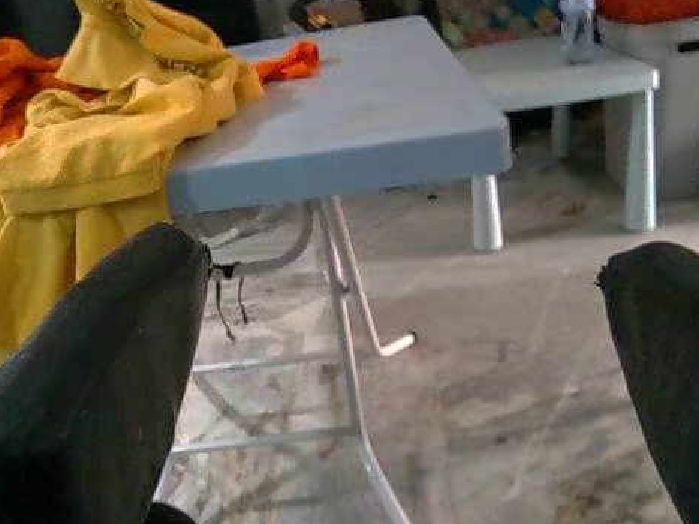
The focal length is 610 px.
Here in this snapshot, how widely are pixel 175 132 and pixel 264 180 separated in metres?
0.08

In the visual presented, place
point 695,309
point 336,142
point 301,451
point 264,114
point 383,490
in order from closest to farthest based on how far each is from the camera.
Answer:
point 695,309 → point 336,142 → point 264,114 → point 383,490 → point 301,451

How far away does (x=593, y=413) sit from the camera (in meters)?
1.10

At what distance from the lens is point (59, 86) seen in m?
0.64

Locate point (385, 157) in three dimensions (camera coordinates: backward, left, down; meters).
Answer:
(-0.487, -0.028, -0.083)

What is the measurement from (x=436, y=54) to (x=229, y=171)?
1.329ft

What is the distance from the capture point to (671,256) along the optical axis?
0.290 ft

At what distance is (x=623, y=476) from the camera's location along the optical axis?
986 mm

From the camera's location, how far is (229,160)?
0.49m

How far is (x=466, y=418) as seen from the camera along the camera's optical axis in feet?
3.76

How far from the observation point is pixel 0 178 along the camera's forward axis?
0.47 meters

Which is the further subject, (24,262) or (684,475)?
(24,262)

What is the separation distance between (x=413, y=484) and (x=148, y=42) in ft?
2.62

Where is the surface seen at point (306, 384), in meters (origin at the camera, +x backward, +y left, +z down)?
(-1.300, 0.094, 0.261)

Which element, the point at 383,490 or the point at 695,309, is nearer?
the point at 695,309

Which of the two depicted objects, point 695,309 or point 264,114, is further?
point 264,114

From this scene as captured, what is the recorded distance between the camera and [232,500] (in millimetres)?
1050

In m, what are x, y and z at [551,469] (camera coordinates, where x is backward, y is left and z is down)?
(-1.016, -0.335, 0.345)

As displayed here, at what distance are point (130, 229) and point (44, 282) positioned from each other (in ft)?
0.29

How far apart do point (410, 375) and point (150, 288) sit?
1230 millimetres

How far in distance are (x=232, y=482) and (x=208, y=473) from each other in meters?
0.06

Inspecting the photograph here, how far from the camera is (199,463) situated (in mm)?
1141

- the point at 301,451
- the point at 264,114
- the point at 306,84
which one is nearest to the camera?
the point at 264,114
